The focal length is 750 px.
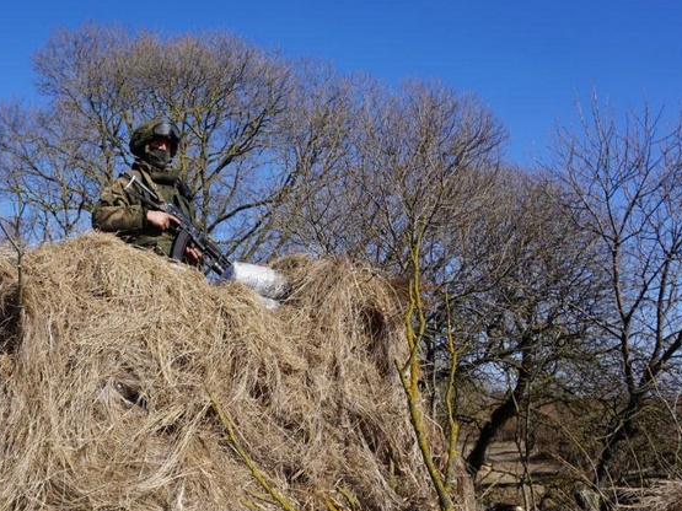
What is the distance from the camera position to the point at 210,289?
175 inches

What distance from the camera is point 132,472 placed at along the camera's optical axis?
3496mm

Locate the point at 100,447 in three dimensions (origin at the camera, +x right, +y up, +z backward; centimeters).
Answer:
(-117, -93, -356)

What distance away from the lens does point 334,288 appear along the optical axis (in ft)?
15.7

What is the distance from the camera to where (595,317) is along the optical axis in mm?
7339

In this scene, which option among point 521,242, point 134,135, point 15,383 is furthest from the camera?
point 521,242

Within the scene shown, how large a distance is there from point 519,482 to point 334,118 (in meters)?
8.40

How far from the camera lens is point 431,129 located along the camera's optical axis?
9.68 m

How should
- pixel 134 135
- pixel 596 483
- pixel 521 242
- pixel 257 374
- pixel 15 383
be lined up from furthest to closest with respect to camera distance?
1. pixel 521 242
2. pixel 596 483
3. pixel 134 135
4. pixel 257 374
5. pixel 15 383

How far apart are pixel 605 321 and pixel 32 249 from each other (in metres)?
5.53

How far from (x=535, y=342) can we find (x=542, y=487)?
5.30 ft

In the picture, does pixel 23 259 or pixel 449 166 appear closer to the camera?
pixel 23 259

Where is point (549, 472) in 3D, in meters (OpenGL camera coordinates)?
(2.34, -2.43, -8.52)

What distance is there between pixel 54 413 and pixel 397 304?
227 cm

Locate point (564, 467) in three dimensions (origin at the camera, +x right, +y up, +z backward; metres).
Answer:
(2.18, -2.07, -7.41)

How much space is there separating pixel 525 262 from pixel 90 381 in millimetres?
5453

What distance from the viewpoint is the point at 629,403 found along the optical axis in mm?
6997

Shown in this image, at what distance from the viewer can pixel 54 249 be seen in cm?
416

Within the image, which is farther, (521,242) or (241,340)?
(521,242)

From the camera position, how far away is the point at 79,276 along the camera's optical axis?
13.5 ft

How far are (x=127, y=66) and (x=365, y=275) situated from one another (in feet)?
45.9

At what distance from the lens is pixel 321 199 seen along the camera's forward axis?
9.43 m

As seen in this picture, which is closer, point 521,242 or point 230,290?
point 230,290
